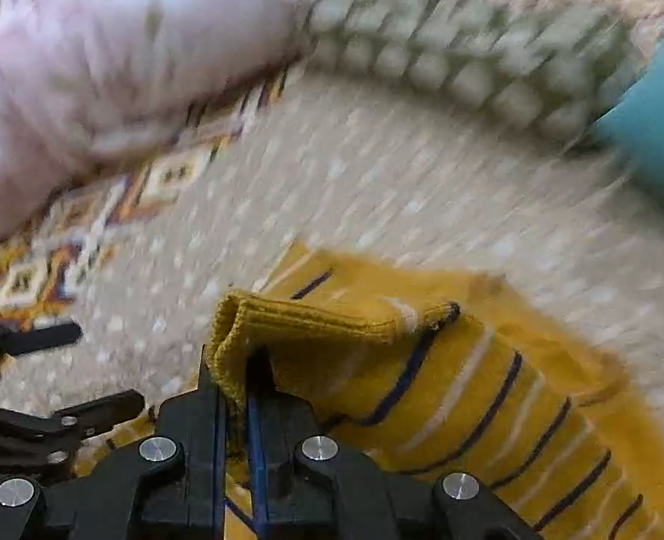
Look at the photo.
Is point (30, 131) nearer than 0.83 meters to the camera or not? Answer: Yes
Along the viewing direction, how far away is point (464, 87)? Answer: 0.411 meters, roughly.
